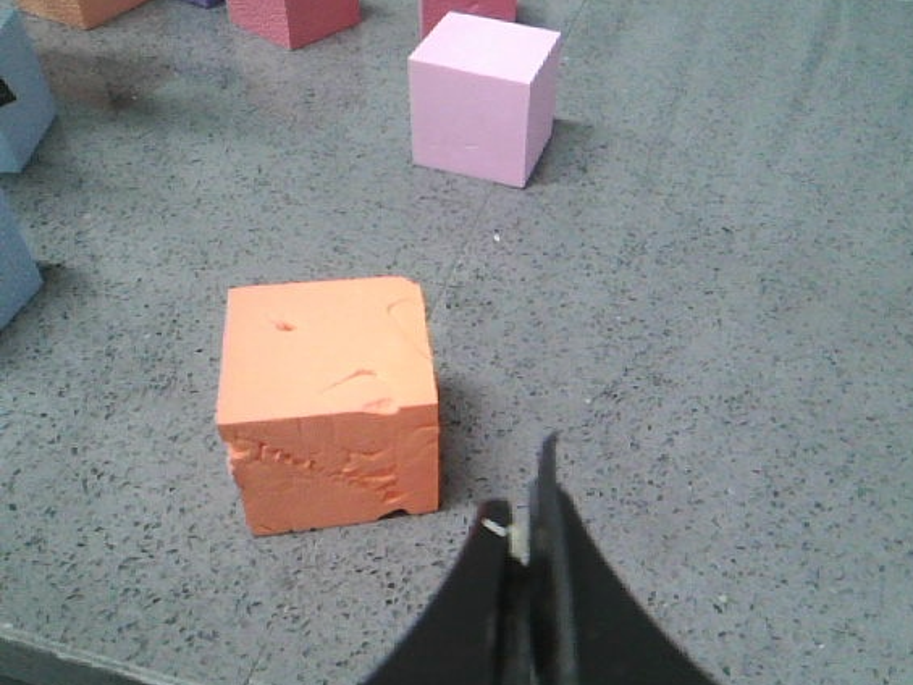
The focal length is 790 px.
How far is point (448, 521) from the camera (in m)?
0.276
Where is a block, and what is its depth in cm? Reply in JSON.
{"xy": [328, 391], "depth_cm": 23.6}
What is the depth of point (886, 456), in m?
0.309
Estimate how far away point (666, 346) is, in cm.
34.4
